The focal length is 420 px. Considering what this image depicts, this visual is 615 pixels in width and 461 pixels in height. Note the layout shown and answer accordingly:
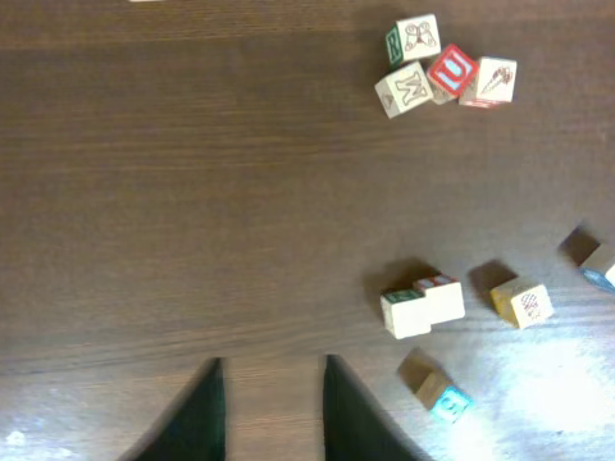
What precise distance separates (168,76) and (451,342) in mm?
339

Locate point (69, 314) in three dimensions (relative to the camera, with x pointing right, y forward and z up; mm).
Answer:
(-202, 338, -71)

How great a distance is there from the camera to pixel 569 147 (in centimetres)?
38.5

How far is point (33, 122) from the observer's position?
1.045 ft

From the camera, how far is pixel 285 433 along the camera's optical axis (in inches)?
14.80

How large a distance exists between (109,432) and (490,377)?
35.0cm

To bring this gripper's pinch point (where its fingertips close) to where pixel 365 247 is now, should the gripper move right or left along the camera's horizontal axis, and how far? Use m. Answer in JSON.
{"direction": "right", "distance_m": 0.058}

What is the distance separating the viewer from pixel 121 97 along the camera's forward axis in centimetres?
32.6

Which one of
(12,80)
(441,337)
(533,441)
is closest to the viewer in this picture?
(12,80)

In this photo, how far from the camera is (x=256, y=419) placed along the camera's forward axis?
37.1cm

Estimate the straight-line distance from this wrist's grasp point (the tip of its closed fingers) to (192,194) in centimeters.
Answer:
27.1

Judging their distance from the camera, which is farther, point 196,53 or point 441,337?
point 441,337

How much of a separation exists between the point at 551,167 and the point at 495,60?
0.116 m

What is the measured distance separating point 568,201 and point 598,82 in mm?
107

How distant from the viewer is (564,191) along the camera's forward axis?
1.276 ft

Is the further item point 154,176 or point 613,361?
point 613,361

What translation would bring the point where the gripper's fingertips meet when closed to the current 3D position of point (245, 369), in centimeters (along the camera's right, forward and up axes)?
(-4.8, 26.9, -8.9)

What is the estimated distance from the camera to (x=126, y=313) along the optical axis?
34.4 cm

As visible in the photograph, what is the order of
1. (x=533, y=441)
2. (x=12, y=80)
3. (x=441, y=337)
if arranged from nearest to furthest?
(x=12, y=80)
(x=441, y=337)
(x=533, y=441)

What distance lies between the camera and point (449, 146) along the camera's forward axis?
369mm

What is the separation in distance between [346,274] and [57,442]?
0.966 feet

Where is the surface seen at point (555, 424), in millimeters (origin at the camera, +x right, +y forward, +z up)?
(237, 413, -187)

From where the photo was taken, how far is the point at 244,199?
349 mm

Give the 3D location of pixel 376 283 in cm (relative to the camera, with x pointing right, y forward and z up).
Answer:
(6.0, 37.3, -4.7)

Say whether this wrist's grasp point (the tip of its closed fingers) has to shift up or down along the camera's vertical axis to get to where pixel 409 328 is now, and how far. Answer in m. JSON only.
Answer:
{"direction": "down", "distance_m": 0.047}

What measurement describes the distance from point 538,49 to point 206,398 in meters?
0.414
